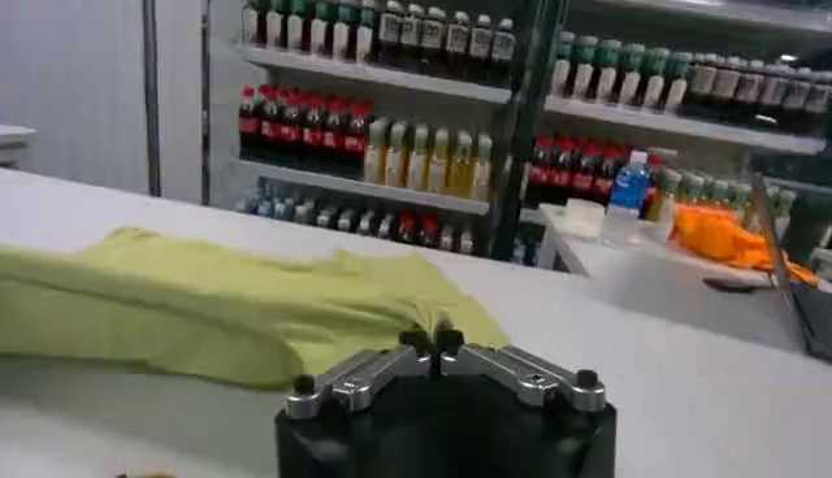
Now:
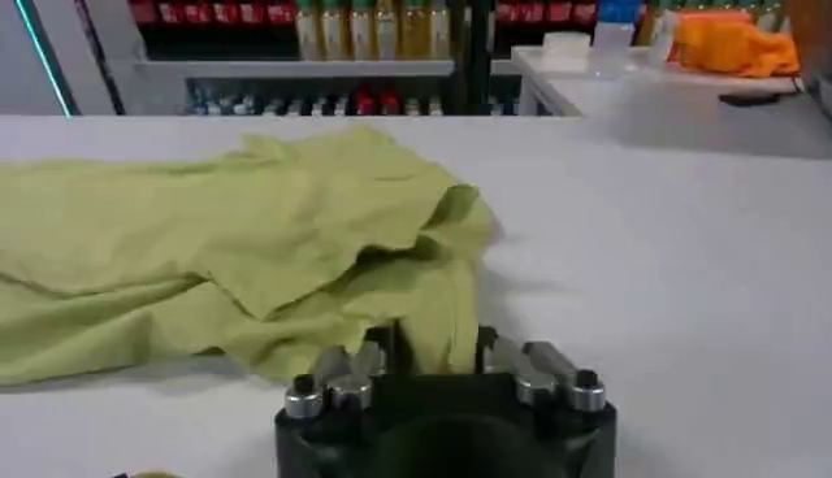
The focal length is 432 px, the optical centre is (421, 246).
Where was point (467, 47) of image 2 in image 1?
[502, 194]
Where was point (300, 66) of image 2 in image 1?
[361, 185]
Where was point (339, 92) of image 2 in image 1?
[387, 210]
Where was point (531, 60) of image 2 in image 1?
[554, 218]
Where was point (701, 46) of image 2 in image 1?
[695, 233]
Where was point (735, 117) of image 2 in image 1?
[714, 300]
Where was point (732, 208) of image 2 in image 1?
[693, 373]
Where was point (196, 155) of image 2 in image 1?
[294, 257]
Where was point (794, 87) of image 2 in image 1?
[770, 282]
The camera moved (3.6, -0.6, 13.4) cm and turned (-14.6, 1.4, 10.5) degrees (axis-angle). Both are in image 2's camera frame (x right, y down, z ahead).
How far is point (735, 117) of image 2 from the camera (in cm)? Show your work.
Match in image 1: (714, 300)
Lens distortion: small
Without the rotation = (714, 300) rotated by (14.6, -1.4, -10.5) degrees = (698, 136)
Disparity in x = 698 - 735 = -37 px
Pixels from centre = 698 - 421 = 277 px
Depth = (focal length * move right - pixels from centre * move ahead) / disparity = (432 * 3.6 - 277 * 13.4) / (-37) = (1555.2 - 3711.8) / (-37) = -2156.6 / (-37) = 58.3 cm
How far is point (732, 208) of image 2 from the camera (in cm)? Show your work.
Match in image 1: (693, 373)
Lens distortion: small
Without the rotation = (693, 373) rotated by (14.6, -1.4, -10.5) degrees = (680, 211)
Disparity in x = 680 - 732 = -52 px
Pixels from centre = 680 - 421 = 259 px
Depth = (focal length * move right - pixels from centre * move ahead) / disparity = (432 * 3.6 - 259 * 13.4) / (-52) = (1555.2 - 3470.6) / (-52) = -1915.4 / (-52) = 36.8 cm
